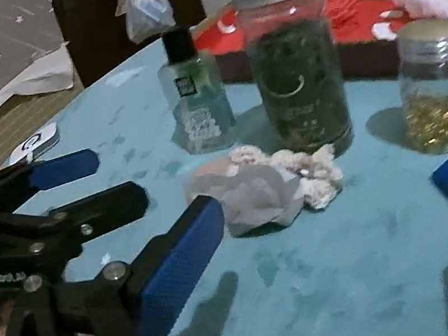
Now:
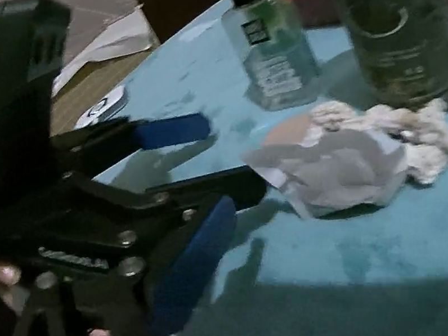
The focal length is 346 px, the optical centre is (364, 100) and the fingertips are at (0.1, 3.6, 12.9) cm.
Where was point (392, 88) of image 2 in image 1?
[293, 136]
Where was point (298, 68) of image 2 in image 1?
[218, 118]
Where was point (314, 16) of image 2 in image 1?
[231, 73]
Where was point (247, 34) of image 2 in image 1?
[178, 87]
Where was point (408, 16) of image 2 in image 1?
[305, 81]
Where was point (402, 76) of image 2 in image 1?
[301, 127]
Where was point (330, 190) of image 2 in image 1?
[246, 211]
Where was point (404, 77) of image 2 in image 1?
[302, 128]
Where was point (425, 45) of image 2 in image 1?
[318, 103]
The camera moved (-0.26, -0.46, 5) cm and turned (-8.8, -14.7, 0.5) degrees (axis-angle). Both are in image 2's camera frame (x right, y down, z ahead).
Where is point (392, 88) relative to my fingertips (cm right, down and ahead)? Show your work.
Same point in image 1: (293, 136)
Lens distortion: small
Without the rotation = (293, 136) rotated by (8.8, 14.7, -0.5) degrees = (383, 82)
Parallax in x = 383 - 392 = -9 px, too small to triangulate
Depth by eye ≈ 17.5 cm
Right of the camera = (x - centre x) * depth / focal length = (392 - 364) * 17.5 / 346 = 1.4 cm
Down from the camera = (y - centre y) * depth / focal length = (88 - 100) * 17.5 / 346 = -0.6 cm
Offset = (right, down, depth) - fingertips = (1.4, -0.6, 17.5) - (0.1, 3.6, 12.9) = (1.3, -4.2, 4.6) cm
Would the fingertips close on that exact spot? no
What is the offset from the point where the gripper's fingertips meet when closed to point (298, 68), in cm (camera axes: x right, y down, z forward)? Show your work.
Same point in image 1: (218, 118)
Lens distortion: too large to triangulate
Depth by eye ≈ 22.4 cm
Right of the camera = (x - centre x) * depth / focal length = (298 - 364) * 22.4 / 346 = -4.3 cm
Down from the camera = (y - centre y) * depth / focal length = (68 - 100) * 22.4 / 346 = -2.1 cm
Offset = (right, down, depth) - fingertips = (-4.3, -2.1, 22.4) - (0.1, 3.6, 12.9) = (-4.4, -5.7, 9.5) cm
Would the fingertips close on that exact spot? no
